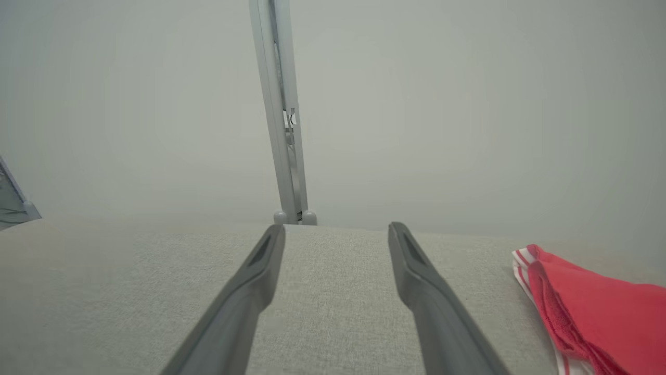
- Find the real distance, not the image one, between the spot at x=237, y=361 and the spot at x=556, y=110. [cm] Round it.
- 64 cm
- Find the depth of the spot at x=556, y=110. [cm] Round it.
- 47 cm
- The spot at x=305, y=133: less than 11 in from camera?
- No
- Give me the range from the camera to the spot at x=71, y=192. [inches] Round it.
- 31 in
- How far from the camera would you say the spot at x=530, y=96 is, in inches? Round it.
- 18 in
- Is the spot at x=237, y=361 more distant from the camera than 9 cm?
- No
